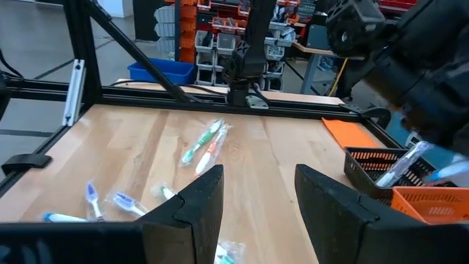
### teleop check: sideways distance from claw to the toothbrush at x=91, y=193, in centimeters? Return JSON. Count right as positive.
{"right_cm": -21.4}

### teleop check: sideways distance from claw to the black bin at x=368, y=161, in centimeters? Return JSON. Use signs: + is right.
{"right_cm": 25.3}

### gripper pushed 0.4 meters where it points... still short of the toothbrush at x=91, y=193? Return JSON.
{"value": false}

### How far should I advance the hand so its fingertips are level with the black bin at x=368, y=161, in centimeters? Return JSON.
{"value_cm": 32.0}

